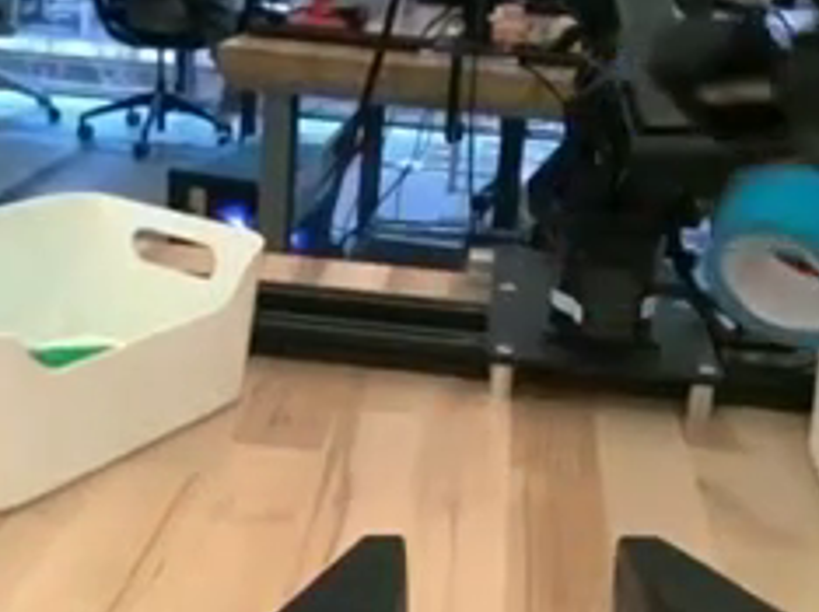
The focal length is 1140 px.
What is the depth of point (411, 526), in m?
0.479
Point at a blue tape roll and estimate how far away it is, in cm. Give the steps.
Location: (792, 229)
Opposite edges: (788, 343), (795, 165)
Size in pixels = sqrt((795 - 788)**2 + (343 - 165)**2) = 178 px
True size ~ 6.1 cm
Distance = focal length * true size / size in pixels = 1140 * 6.1 / 178 = 39.1 cm
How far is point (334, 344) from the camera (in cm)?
63.6
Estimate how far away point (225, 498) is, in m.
0.489
